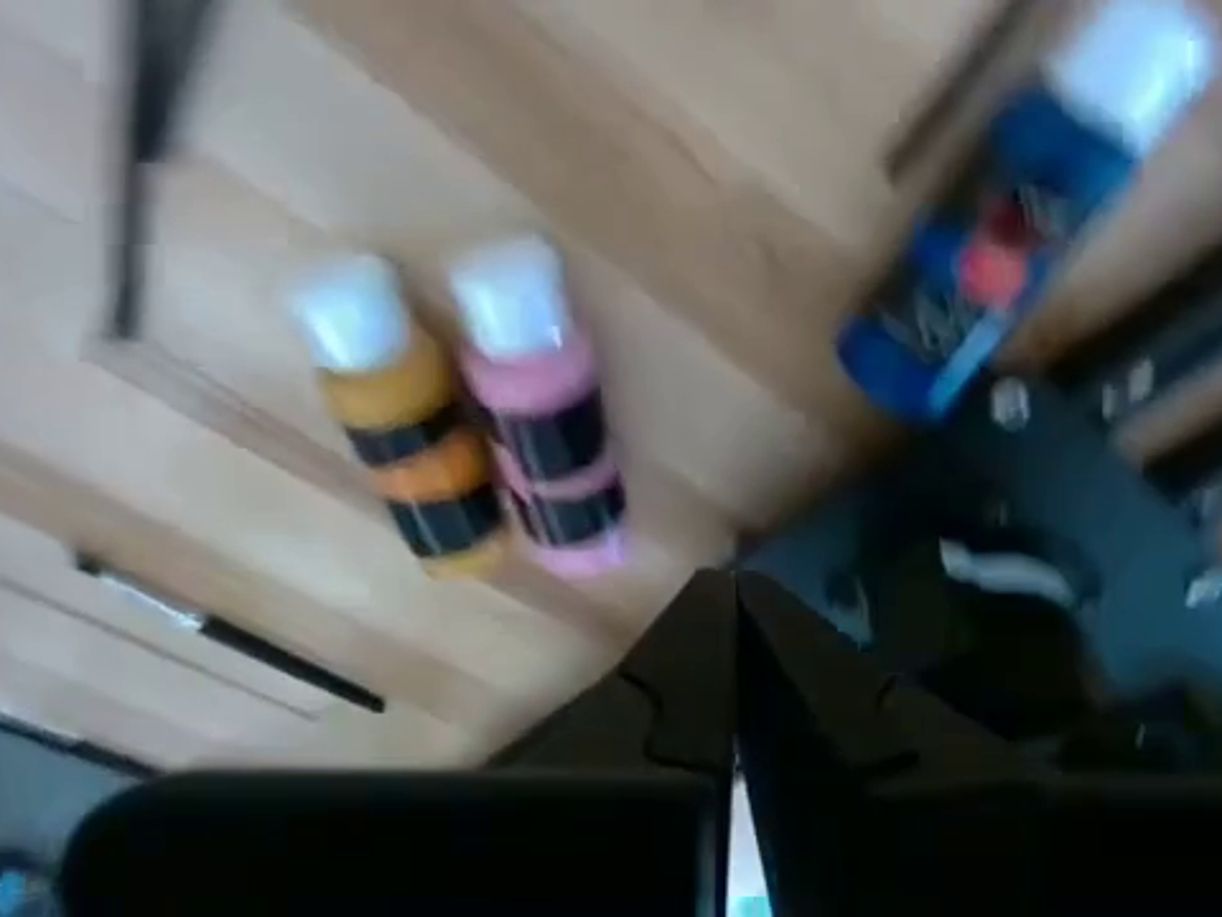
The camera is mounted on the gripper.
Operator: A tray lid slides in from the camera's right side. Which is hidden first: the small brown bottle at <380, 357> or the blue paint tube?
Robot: the blue paint tube
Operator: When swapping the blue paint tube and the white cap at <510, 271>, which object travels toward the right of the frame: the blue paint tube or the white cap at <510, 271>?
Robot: the white cap
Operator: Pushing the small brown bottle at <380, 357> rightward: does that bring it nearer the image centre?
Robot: yes
